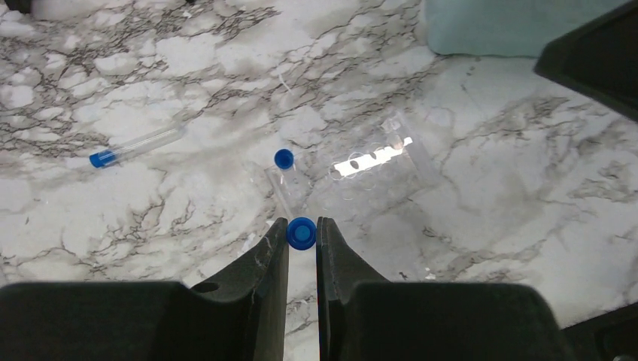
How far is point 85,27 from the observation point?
313mm

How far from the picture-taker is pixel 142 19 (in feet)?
1.041

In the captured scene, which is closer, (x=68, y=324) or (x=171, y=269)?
(x=68, y=324)

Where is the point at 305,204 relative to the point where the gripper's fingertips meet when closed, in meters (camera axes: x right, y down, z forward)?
(-0.008, 0.000, 0.155)

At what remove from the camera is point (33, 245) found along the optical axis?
0.939 ft

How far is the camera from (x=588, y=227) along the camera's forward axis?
31.6cm

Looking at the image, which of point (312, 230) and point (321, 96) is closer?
point (312, 230)

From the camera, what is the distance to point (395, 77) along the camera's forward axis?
32.4 centimetres

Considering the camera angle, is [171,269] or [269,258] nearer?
[269,258]

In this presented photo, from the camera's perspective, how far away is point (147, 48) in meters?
0.314

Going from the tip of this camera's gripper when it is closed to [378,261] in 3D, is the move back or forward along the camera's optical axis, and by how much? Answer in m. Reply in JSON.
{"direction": "forward", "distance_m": 0.152}

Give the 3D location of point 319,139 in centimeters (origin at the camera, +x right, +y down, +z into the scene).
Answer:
(-0.3, -4.3, 31.2)

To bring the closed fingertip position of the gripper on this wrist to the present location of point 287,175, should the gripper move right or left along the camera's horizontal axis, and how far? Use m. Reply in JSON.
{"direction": "left", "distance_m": 0.026}

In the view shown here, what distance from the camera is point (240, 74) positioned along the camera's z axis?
316mm

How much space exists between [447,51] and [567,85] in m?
0.213

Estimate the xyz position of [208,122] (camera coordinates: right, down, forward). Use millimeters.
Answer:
(-107, -59, 308)

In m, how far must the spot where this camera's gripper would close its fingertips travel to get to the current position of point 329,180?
0.161

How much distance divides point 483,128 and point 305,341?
265 millimetres

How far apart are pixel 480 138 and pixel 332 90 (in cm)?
15.4

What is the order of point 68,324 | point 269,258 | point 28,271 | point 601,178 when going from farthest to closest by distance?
point 601,178
point 28,271
point 269,258
point 68,324

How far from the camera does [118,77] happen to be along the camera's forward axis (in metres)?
0.309

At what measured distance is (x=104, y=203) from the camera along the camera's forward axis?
0.294 m

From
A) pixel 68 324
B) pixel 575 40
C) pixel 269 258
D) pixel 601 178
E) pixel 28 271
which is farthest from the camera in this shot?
pixel 601 178

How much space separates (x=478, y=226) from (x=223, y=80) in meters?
0.283

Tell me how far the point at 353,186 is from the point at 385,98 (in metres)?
0.093

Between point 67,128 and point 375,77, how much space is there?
0.296 meters

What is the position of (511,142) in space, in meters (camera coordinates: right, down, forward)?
(0.189, -0.042, 0.322)
